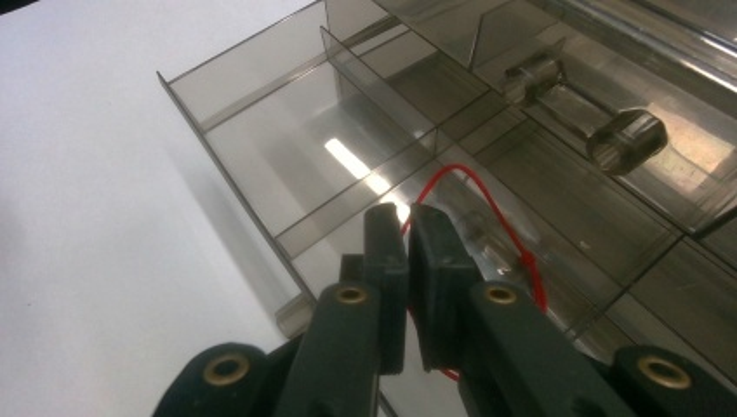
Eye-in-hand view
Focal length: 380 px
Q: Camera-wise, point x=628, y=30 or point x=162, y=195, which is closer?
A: point x=628, y=30
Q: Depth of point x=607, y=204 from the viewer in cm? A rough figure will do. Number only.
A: 18
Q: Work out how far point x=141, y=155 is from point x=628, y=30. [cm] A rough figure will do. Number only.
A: 22
